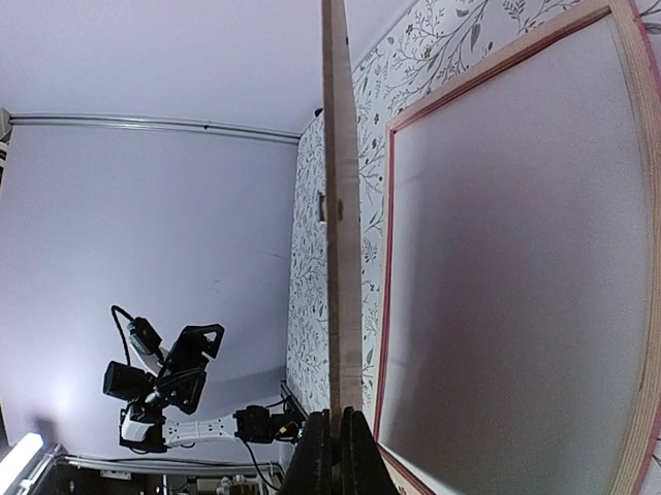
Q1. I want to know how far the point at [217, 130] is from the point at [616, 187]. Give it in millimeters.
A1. The distance is about 980 millimeters.

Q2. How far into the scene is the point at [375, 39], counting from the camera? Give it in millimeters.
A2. Maybe 529 millimeters.

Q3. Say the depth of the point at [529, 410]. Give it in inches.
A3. It's 8.6 inches away.

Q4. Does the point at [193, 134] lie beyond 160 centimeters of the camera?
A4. no

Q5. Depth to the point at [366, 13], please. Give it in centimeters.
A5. Looks like 47.0 centimeters.

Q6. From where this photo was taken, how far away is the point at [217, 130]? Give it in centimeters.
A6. It's 95.1 centimeters away.

